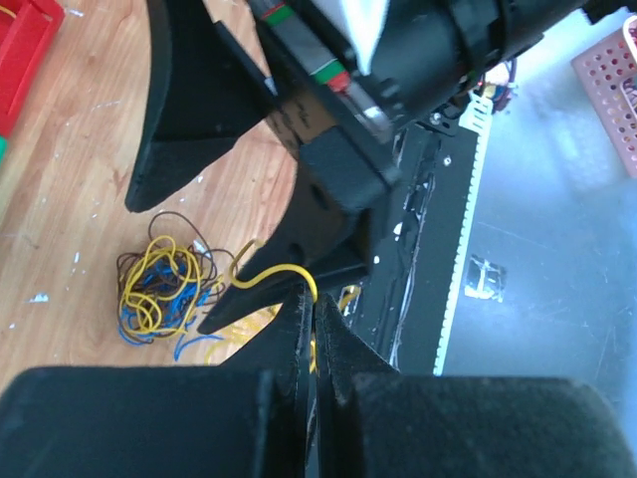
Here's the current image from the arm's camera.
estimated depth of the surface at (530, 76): 0.58 metres
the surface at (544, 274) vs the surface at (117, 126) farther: the surface at (544, 274)
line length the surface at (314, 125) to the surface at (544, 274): 0.51 metres
